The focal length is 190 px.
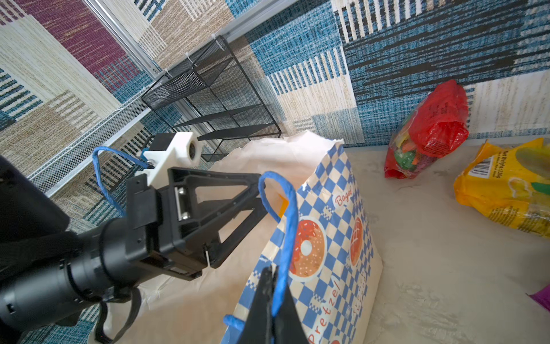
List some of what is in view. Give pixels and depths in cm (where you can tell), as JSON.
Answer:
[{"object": "red packet", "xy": [437, 119], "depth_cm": 31.1}, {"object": "handle", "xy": [290, 226]}]

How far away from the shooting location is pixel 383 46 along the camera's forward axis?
15.04 inches

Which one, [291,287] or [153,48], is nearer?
[291,287]

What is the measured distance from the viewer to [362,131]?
53.7 centimetres

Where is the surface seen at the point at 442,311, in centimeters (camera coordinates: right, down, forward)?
(24.1, 18.7, 27.2)

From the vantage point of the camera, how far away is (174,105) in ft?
2.54

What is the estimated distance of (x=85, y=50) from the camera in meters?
0.58

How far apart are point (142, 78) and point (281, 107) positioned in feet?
1.71

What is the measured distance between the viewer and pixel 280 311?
67 mm

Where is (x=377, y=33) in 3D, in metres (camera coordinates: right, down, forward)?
(0.203, -0.245, 0.372)

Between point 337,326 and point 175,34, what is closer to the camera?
point 337,326

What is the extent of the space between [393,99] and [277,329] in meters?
0.51

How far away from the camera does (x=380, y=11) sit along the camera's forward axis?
34.6 centimetres

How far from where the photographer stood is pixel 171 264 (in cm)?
15.0

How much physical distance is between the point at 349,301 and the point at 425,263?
19.7cm

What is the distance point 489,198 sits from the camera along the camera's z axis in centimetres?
29.1

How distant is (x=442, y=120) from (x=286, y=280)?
366mm
